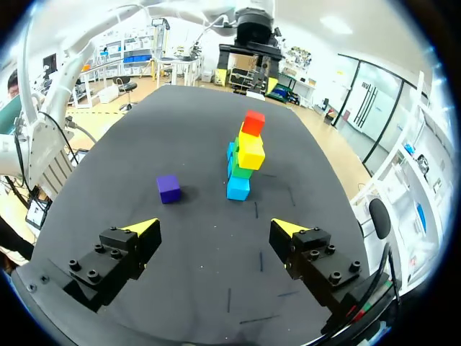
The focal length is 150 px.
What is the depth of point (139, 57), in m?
2.851
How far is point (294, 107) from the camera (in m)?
3.511
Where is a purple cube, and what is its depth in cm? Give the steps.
Position in the image: (168, 189)
Endpoints: (158, 191), (179, 186)
Apparent size = sqrt((179 - 158)^2 + (191 - 186)^2) = 22 px
Real size: about 3.1 cm
Depth = focal length * real size / apparent size = 150 * 3.1 / 22 = 21.1 cm
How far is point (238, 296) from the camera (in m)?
0.140
